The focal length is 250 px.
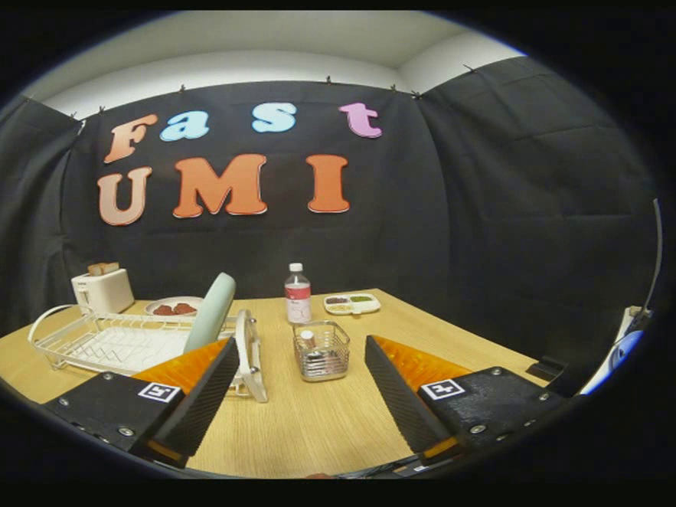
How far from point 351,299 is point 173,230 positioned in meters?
0.647

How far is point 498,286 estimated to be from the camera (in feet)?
2.583

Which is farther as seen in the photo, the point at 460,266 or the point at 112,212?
the point at 460,266

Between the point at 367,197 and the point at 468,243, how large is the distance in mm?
450

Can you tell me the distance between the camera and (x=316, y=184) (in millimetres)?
837

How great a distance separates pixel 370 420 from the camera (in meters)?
0.246

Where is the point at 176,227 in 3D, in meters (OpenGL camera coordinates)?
(-0.543, 0.107, -0.721)

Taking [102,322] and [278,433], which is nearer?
[278,433]

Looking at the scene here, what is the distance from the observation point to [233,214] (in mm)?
770

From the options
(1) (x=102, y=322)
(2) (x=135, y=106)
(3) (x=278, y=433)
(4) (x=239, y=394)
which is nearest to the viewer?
(3) (x=278, y=433)

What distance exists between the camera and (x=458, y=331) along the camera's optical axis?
49.1 cm

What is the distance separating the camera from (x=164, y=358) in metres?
0.338

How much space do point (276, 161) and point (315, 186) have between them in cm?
16.7

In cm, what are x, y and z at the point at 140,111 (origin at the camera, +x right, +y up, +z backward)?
(-77.8, 70.1, -62.7)

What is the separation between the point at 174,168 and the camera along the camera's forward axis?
70.2 centimetres

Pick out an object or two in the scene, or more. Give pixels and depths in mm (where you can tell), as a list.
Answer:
- wire-mesh basket (321, 350)
- smooth pale-green plate (211, 312)
- toaster (102, 289): 441 mm
- white wire dish rack (119, 342)
- bottle (298, 295): 548 mm

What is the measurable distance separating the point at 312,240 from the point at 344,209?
171 millimetres

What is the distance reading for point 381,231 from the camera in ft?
3.026
